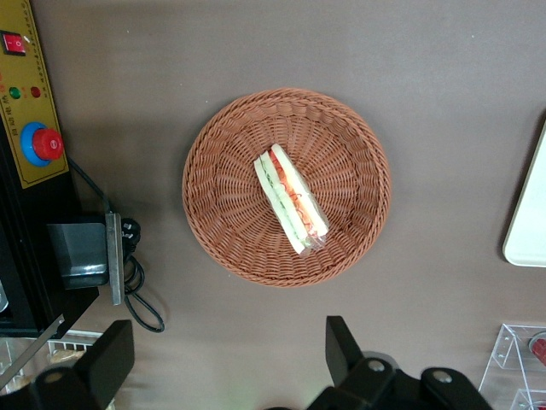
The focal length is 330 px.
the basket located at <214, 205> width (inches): 11.3
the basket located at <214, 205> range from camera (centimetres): 51.3
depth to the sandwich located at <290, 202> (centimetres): 42.6
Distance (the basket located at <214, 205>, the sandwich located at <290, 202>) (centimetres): 14.3
